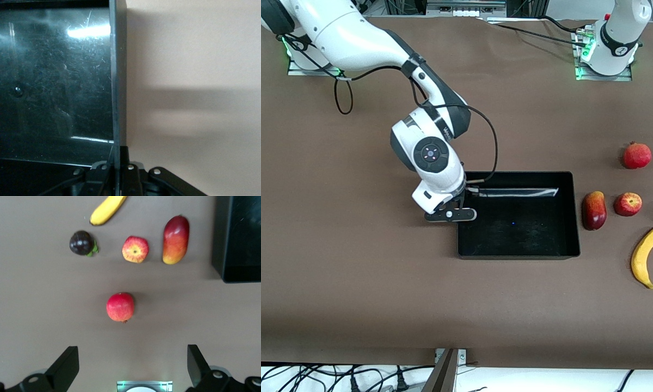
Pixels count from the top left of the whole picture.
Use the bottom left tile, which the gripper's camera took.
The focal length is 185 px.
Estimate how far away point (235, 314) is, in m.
0.554
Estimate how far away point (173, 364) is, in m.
0.618
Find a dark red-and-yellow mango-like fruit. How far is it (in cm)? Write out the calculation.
Position in the image: (174, 240)
Edges: (175, 263), (176, 215)
Size in the image = sqrt((176 - 175)^2 + (263 - 215)^2) = 48 px
True size: about 11.5 cm
Depth = focal length * true size / size in the image = 185 * 11.5 / 48 = 44.3 cm
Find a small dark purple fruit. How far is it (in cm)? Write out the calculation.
Position in the image: (81, 242)
Edges: (70, 237), (92, 248)
Size in the image = sqrt((92 - 70)^2 + (248 - 237)^2) = 25 px
True size: about 5.7 cm
Depth = focal length * true size / size in the image = 185 * 5.7 / 25 = 42.2 cm
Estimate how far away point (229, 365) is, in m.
0.614
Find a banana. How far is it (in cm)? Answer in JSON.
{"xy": [114, 196], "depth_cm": 42.3}
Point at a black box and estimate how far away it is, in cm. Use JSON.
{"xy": [220, 225], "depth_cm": 42.3}
